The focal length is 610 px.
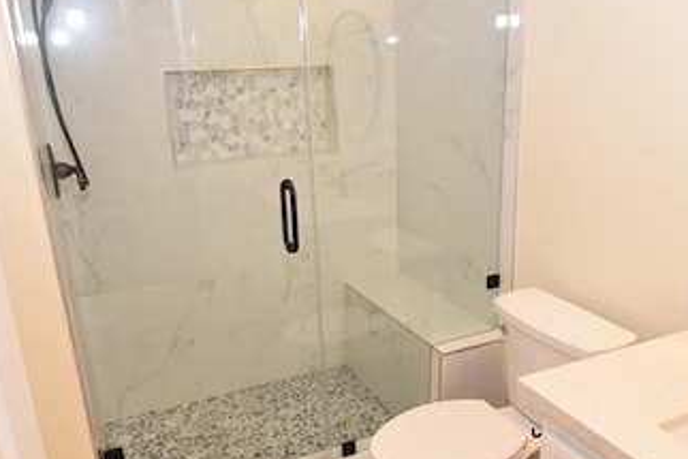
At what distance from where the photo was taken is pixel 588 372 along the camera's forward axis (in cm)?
134

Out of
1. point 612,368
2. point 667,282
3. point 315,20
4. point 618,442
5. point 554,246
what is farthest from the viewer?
point 315,20

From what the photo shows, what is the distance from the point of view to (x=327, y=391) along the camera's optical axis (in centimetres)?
260

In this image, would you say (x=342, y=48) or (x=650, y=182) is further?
(x=342, y=48)

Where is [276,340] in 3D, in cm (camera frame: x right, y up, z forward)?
(-29, -50, 272)

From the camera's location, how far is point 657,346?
145 centimetres

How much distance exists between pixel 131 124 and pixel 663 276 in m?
1.88

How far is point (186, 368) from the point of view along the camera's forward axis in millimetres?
2626

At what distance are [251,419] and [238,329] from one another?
0.39 m

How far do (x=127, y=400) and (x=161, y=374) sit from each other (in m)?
0.17

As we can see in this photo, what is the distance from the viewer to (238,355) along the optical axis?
2.71m

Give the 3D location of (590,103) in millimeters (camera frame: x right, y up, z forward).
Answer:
(731, 368, 1800)

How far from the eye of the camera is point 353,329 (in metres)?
2.69

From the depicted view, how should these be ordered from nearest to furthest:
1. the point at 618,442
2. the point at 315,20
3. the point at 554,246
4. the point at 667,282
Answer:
the point at 618,442, the point at 667,282, the point at 554,246, the point at 315,20

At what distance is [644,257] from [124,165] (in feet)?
5.97

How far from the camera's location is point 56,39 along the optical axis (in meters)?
2.12

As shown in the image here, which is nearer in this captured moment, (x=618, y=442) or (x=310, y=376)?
(x=618, y=442)

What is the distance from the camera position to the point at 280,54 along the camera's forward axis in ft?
8.10

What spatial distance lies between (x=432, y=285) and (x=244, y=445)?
3.32 feet

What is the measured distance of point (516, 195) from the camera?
218 centimetres

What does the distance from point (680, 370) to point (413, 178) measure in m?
1.52

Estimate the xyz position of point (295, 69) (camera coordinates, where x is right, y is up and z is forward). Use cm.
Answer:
(-19, 64, 251)

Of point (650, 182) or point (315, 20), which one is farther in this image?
point (315, 20)
